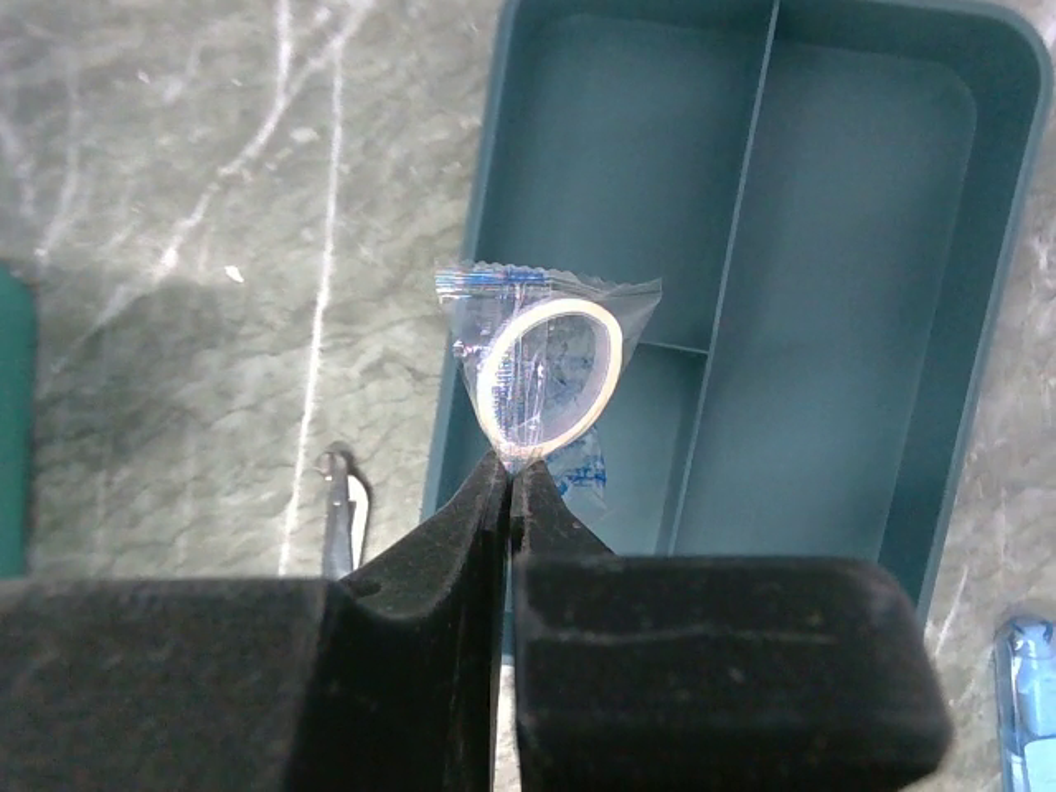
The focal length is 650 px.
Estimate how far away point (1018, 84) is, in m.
0.184
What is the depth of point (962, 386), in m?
0.189
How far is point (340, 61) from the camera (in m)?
0.220
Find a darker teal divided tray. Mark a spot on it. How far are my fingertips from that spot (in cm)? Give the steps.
Where the fingertips would meet: pixel (526, 464), depth ≈ 14.9 cm
Darker teal divided tray: pixel (812, 164), depth ≈ 20.9 cm
Forward = object depth - fingertip depth = 20.9 - 14.9 = 6.0 cm
Right of the fingertips ≈ 9.1 cm
Down from the fingertips ≈ -9.0 cm
Total distance = √(forward² + right² + down²) = √(6.0² + 9.1² + (-9.0)²) = 14.1 cm
